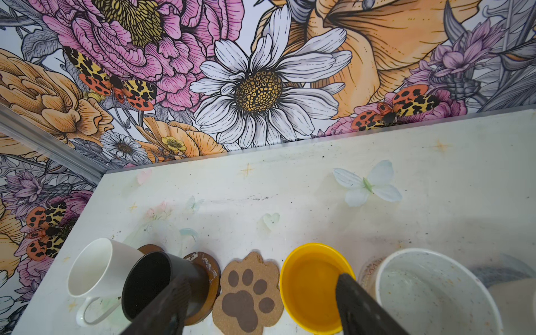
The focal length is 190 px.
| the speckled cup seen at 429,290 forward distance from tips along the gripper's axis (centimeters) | 9 |
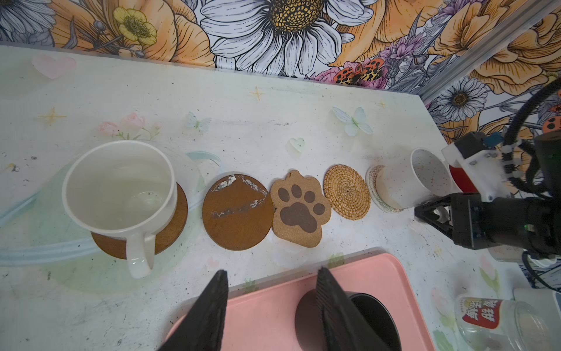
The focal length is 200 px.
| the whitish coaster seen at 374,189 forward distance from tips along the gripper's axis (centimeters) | 29 |
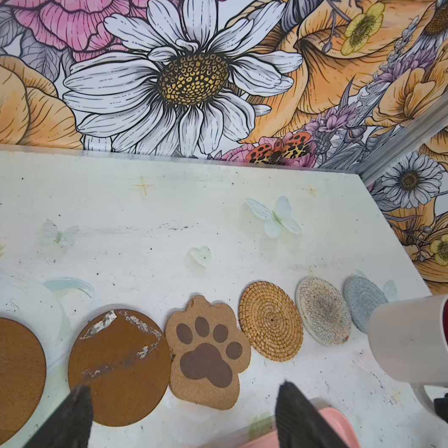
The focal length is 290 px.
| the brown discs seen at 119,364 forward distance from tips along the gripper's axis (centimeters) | 16 |
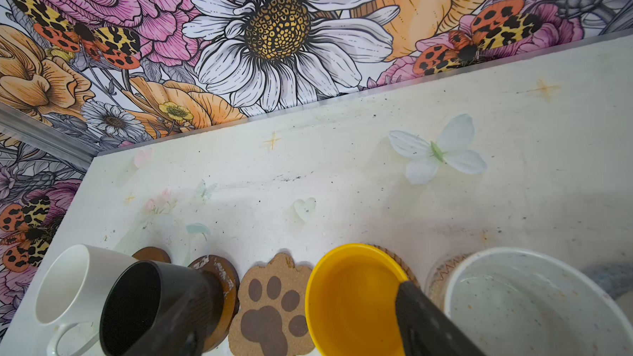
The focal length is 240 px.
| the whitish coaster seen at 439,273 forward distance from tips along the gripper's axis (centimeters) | 11 |
